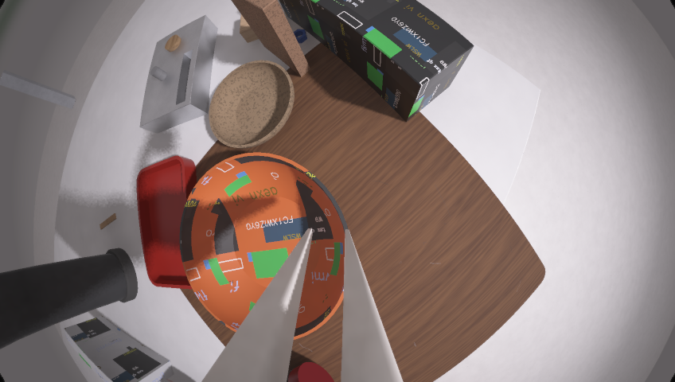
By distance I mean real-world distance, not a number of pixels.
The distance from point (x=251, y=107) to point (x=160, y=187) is 16.4 cm.
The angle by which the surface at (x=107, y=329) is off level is 90°.
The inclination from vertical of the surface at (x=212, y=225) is 40°.
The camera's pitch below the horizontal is 82°.
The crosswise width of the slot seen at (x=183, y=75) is 1.6 cm.
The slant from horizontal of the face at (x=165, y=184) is 0°.
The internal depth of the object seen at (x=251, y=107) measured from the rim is 2.3 cm.
